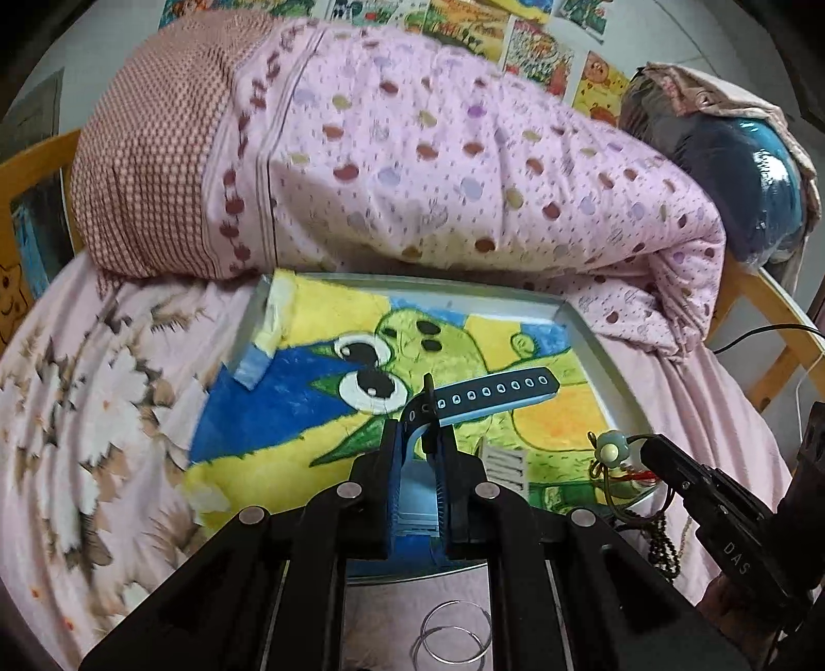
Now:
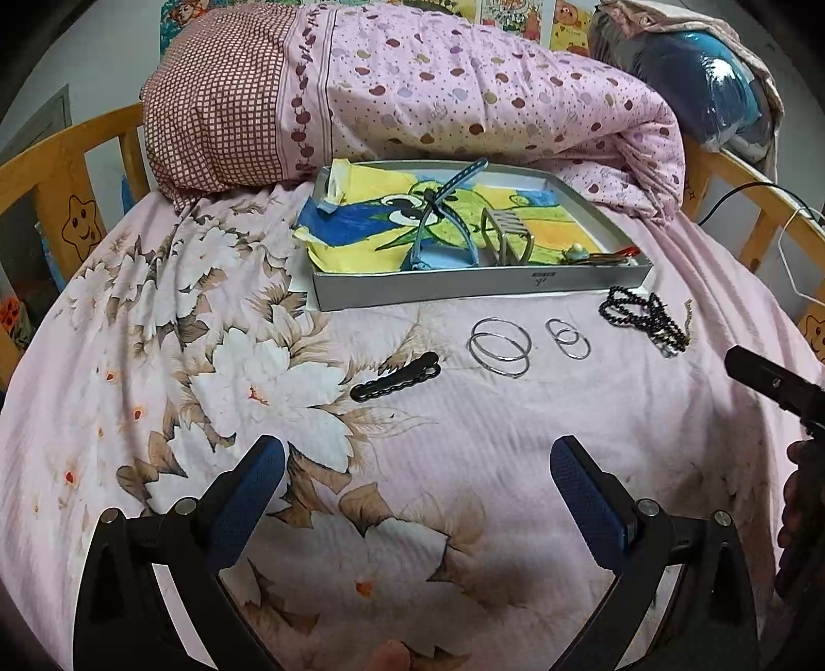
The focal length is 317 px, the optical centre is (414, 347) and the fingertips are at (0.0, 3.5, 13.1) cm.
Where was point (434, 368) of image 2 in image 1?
out of view
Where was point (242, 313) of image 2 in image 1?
[142, 558]
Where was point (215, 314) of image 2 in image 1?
[115, 540]
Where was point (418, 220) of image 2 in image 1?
[380, 398]
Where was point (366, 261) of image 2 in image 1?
[298, 486]
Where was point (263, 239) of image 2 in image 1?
[171, 406]
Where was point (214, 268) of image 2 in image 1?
[114, 446]
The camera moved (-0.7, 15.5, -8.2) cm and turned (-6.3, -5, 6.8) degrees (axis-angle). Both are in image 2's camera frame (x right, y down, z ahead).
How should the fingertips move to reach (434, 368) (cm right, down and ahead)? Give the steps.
In image 1: out of view, so can't triangulate
Depth by eye ≈ 19.9 cm
Right of the camera = (x - centre x) · depth / focal length = (434 - 414) · 19.9 / 317 = 1.3 cm
Down from the camera = (y - centre y) · depth / focal length = (368 - 347) · 19.9 / 317 = 1.3 cm
Offset = (right, down, depth) - fingertips = (1.3, 1.3, 19.9) - (0.0, 3.5, 13.1) = (1.3, -2.2, 6.8) cm
Between the fingers? no
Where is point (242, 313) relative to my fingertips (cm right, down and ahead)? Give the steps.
In image 1: (142, 558)
Lens distortion: too large to triangulate
Depth by eye ≈ 21.6 cm
Right of the camera ≈ -13.2 cm
Down from the camera ≈ -2.7 cm
Offset = (right, down, depth) - fingertips = (-13.2, -2.7, 21.6) - (0.0, 3.5, 13.1) = (-13.2, -6.2, 8.5) cm
Between the fingers? no
